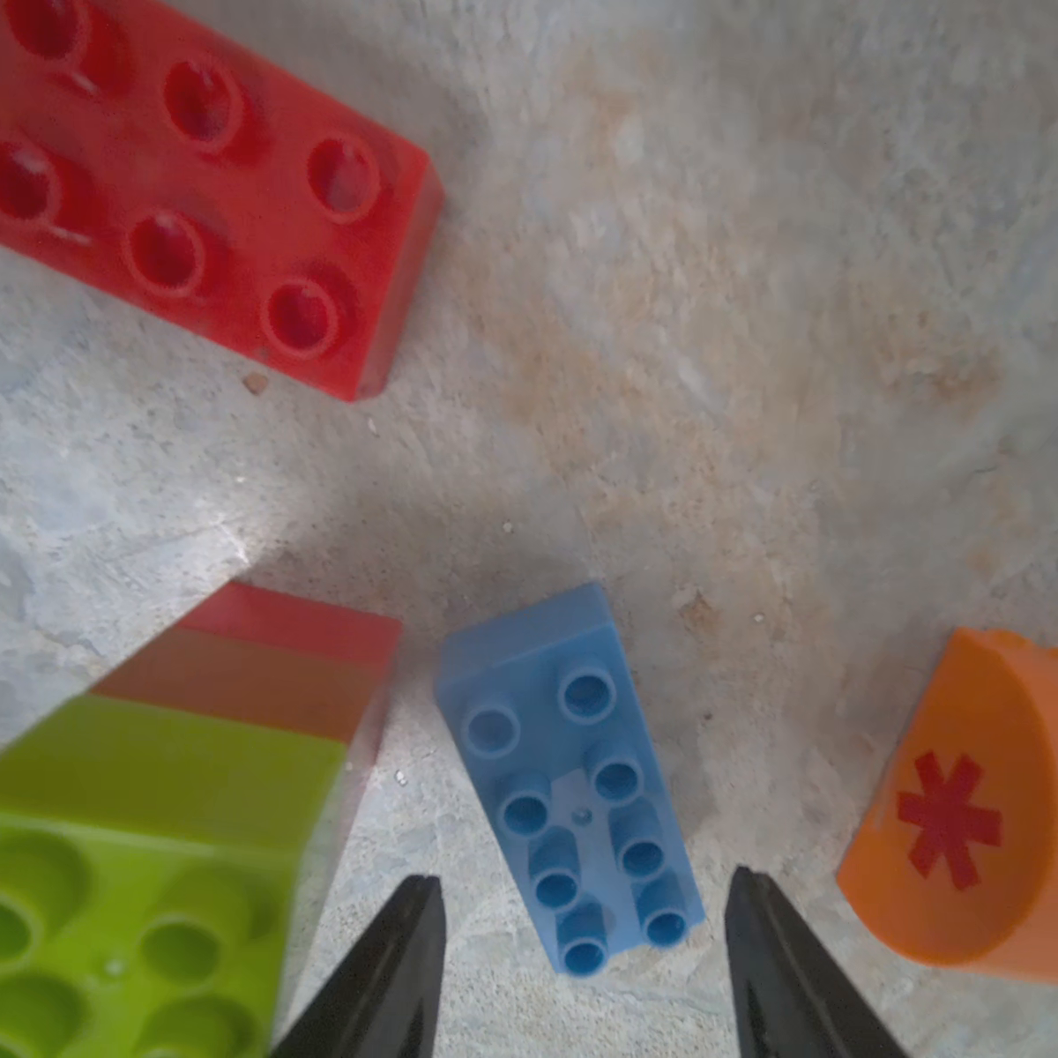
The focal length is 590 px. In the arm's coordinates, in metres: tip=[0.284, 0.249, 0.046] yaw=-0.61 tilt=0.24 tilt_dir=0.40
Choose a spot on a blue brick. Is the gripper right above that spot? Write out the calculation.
Blue brick: pixel (567, 778)
Going straight down, the gripper lands at: (579, 854)
Offset right in the picture ≈ -0.002 m
Offset up in the picture ≈ 0.013 m
Picture right, in the arm's axes = (cos(yaw), sin(yaw)) = (cos(-0.61), sin(-0.61)) = (0.820, -0.573)
Picture up, in the arm's axes = (-sin(yaw), cos(yaw)) = (0.573, 0.820)
Move = offset right × picture right + offset up × picture up = -0.002 × (0.820, -0.573) + 0.013 × (0.573, 0.820) = (0.006, 0.012) m
New position = tip + move = (0.284, 0.249) + (0.006, 0.012) = (0.290, 0.261) m
Length of the move = √(0.006² + 0.012²) = 0.013 m
Lined up (within 0.02 m)? 0.013 < 0.02, so yes
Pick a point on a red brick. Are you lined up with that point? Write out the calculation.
Red brick: pixel (129, 175)
Going straight down, the gripper lands at: (579, 854)
Offset right in the picture ≈ -0.057 m
Offset up in the picture ≈ 0.098 m
Picture right, in the arm's axes = (cos(yaw), sin(yaw)) = (cos(-0.61), sin(-0.61)) = (0.820, -0.573)
Picture up, in the arm's axes = (-sin(yaw), cos(yaw)) = (0.573, 0.820)
Move = offset right × picture right + offset up × picture up = -0.057 × (0.820, -0.573) + 0.098 × (0.573, 0.820) = (0.009, 0.113) m
New position = tip + move = (0.284, 0.249) + (0.009, 0.113) = (0.293, 0.362) m
Length of the move = √(0.009² + 0.113²) = 0.113 m
Lined up (within 0.02 m)? 0.113 ≥ 0.02, so no
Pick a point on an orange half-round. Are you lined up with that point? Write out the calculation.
Orange half-round: pixel (1046, 825)
Going straight down, the gripper lands at: (579, 854)
Offset right in the picture ≈ 0.079 m
Offset up in the picture ≈ 0.007 m
Picture right, in the arm's axes = (cos(yaw), sin(yaw)) = (cos(-0.61), sin(-0.61)) = (0.820, -0.573)
Picture up, in the arm's axes = (-sin(yaw), cos(yaw)) = (0.573, 0.820)
Move = offset right × picture right + offset up × picture up = 0.079 × (0.820, -0.573) + 0.007 × (0.573, 0.820) = (0.069, -0.040) m
New position = tip + move = (0.284, 0.249) + (0.069, -0.040) = (0.353, 0.209) m
Length of the move = √(0.069² + (-0.040)²) = 0.080 m
Lined up (within 0.02 m)? 0.080 ≥ 0.02, so no
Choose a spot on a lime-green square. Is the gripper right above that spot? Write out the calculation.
Lime-green square: pixel (129, 871)
Going straight down, the gripper lands at: (579, 854)
Offset right in the picture ≈ -0.049 m
Offset up in the picture ≈ 0.032 m, ignoring height (the point only appears below the landing spot because of the viewpoint)
Picture right, in the arm's axes = (cos(yaw), sin(yaw)) = (cos(-0.61), sin(-0.61)) = (0.820, -0.573)
Picture up, in the arm's axes = (-sin(yaw), cos(yaw)) = (0.573, 0.820)
Move = offset right × picture right + offset up × picture up = -0.049 × (0.820, -0.573) + 0.032 × (0.573, 0.820) = (-0.022, 0.054) m
New position = tip + move = (0.284, 0.249) + (-0.022, 0.054) = (0.262, 0.303) m
Length of the move = √((-0.022)² + 0.054²) = 0.058 m
Lined up (within 0.02 m)? 0.058 ≥ 0.02, so no
